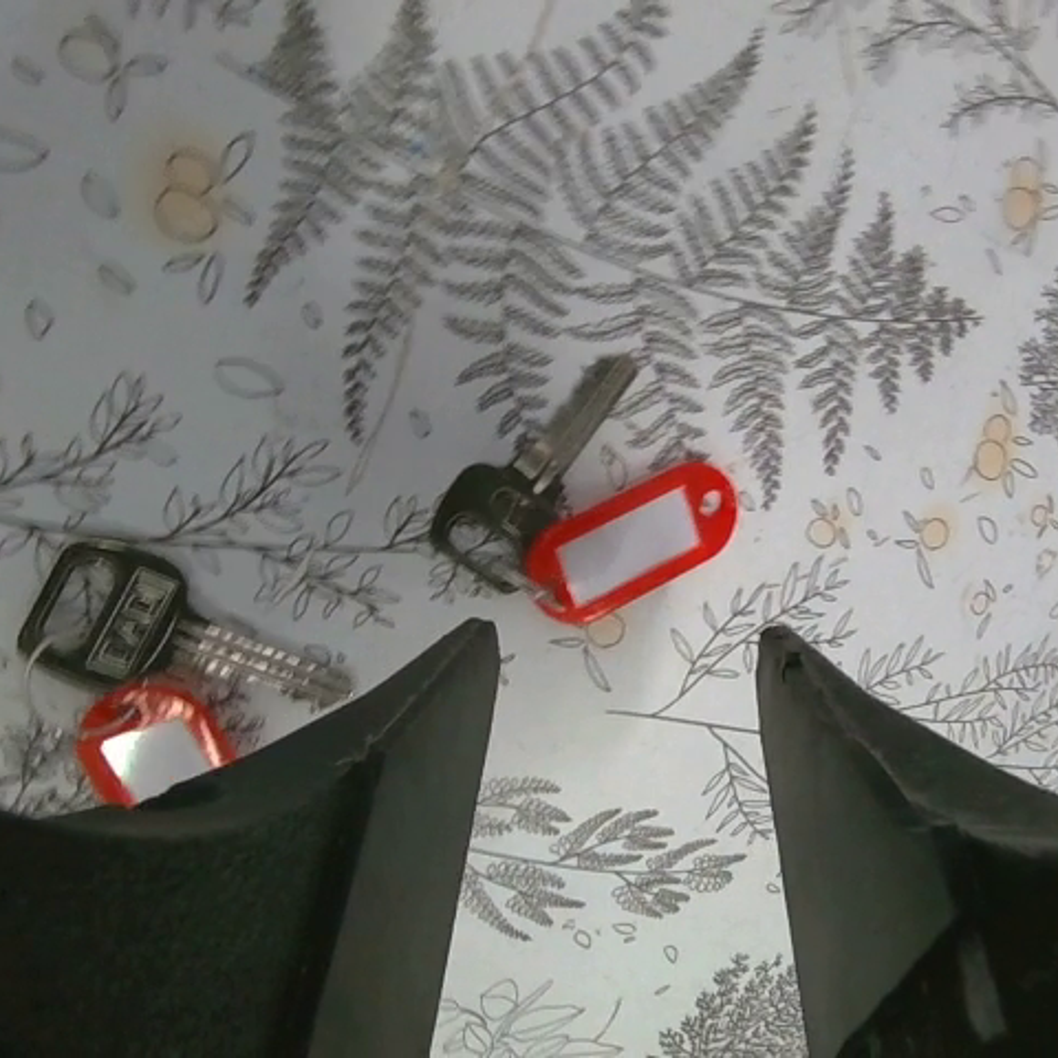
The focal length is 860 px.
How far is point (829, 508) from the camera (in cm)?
19.7
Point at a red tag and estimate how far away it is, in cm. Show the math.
Location: (150, 737)
Endpoints: (82, 766), (207, 711)
Apparent size = √((207 - 82)² + (766 - 711)²) = 137 px
Actual size ≈ 2.2 cm
Distance from the camera = focal length · actual size / apparent size = 860 · 2.2 / 137 = 13.8 cm
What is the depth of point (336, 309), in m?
0.147
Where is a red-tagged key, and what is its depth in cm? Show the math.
Location: (620, 549)
Endpoints: (542, 588), (736, 491)
Apparent size = √((736 - 542)² + (588 - 491)²) = 217 px
Actual size ≈ 4.6 cm
Distance from the camera = focal length · actual size / apparent size = 860 · 4.6 / 217 = 18.2 cm
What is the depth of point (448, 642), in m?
0.134
